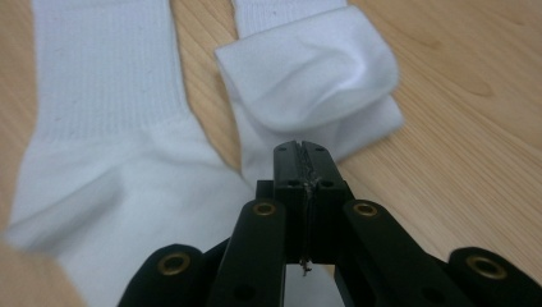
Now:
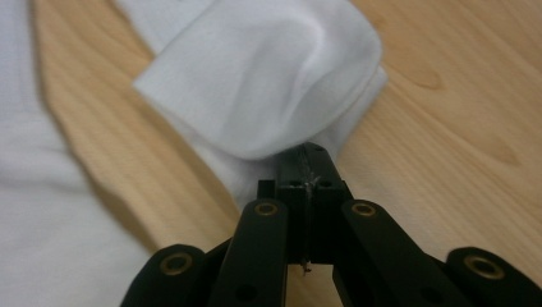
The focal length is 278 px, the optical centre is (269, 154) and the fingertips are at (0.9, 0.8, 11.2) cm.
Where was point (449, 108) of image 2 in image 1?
[500, 111]
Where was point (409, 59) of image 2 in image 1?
[463, 73]
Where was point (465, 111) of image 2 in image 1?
[514, 114]
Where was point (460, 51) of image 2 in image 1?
[505, 66]
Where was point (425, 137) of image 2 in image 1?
[482, 134]
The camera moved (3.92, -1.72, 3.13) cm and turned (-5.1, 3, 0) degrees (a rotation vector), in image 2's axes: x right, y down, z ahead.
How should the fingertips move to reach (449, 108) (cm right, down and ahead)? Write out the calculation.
In image 1: (500, 111)
Lens distortion: small
Corrected for the turn = (500, 111) rotated by (5.1, -3, 0) degrees = (480, 88)
Parallax in x = 480 - 449 = 31 px
Pixels from centre = 480 - 269 = 211 px
Depth = (focal length * move right - pixels from centre * move ahead) / parallax = (278 * 3.92 - 211 * 3.13) / 31 = (1089.76 - 660.43) / 31 = 429.33 / 31 = 13.8 cm
Right of the camera = (x - centre x) * depth / focal length = (449 - 269) * 13.8 / 278 = 8.9 cm
Down from the camera = (y - centre y) * depth / focal length = (108 - 154) * 13.8 / 278 = -2.3 cm
Offset = (right, down, depth) - fingertips = (8.9, -2.3, 13.8) - (0.9, 0.8, 11.2) = (8.0, -3.1, 2.6) cm
Between the fingers? no
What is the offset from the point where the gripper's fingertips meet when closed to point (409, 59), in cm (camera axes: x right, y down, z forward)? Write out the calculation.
In image 1: (463, 73)
Lens distortion: small
Corrected for the turn = (463, 73) rotated by (5.1, -3, 0) degrees = (447, 49)
Parallax in x = 447 - 409 = 38 px
Pixels from centre = 447 - 269 = 178 px
Depth = (focal length * move right - pixels from centre * move ahead) / parallax = (278 * 3.92 - 178 * 3.13) / 38 = (1089.76 - 557.14) / 38 = 532.62 / 38 = 14.0 cm
Right of the camera = (x - centre x) * depth / focal length = (409 - 269) * 14.0 / 278 = 7.1 cm
Down from the camera = (y - centre y) * depth / focal length = (59 - 154) * 14.0 / 278 = -4.8 cm
Offset = (right, down, depth) - fingertips = (7.1, -4.8, 14.0) - (0.9, 0.8, 11.2) = (6.2, -5.6, 2.8) cm
Between the fingers? no
